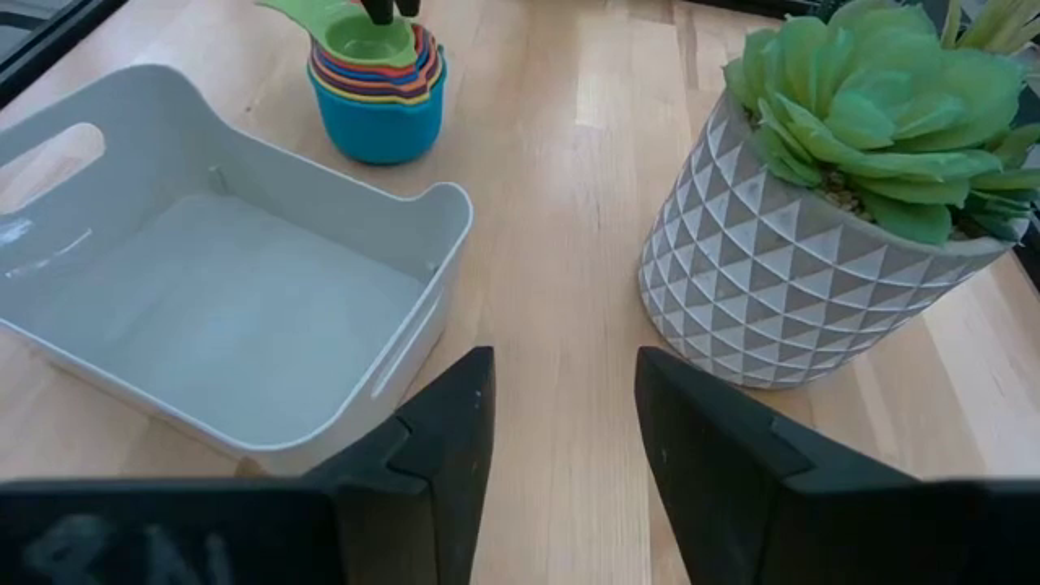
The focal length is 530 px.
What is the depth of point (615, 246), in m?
0.336
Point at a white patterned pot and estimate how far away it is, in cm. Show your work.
Location: (782, 283)
Edge pixels: (664, 205), (895, 328)
Size in pixels = √((895 − 664)² + (328 − 205)²) = 262 px
True size ≈ 11.7 cm
Distance = focal length × true size / size in pixels = 530 × 11.7 / 262 = 23.7 cm
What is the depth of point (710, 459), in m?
0.074
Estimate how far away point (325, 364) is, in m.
0.259
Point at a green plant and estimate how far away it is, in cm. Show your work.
Location: (879, 108)
Edge pixels: (746, 41), (1002, 168)
Size in pixels = √((1002 − 746)² + (168 − 41)²) = 286 px
True size ≈ 9.8 cm
Distance = focal length × true size / size in pixels = 530 × 9.8 / 286 = 18.2 cm
